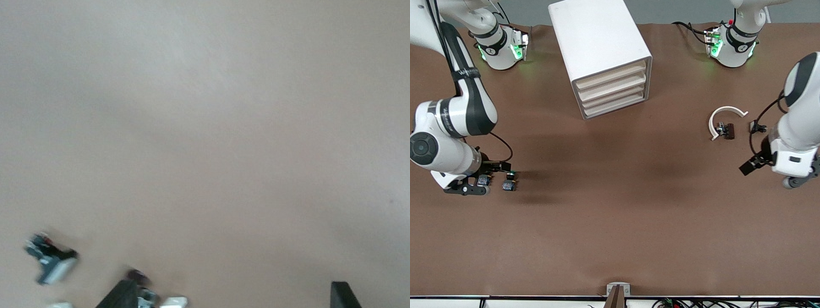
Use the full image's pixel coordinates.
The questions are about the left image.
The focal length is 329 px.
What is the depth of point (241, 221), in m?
0.432
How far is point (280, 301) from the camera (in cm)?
44.2
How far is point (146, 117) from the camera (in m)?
0.423
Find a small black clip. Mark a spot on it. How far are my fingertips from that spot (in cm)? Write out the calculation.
Where the fingertips would meet: pixel (233, 299), depth ~ 16.4 cm
Small black clip: pixel (49, 257), depth ~ 44.5 cm
Forward = object depth - fingertip depth = 44.5 - 16.4 = 28.1 cm
Right of the fingertips ~ -27.1 cm
Down from the fingertips ~ 5.0 cm
Total distance = sqrt(forward**2 + right**2 + down**2) = sqrt(28.1**2 + (-27.1)**2 + 5.0**2) = 39.4 cm
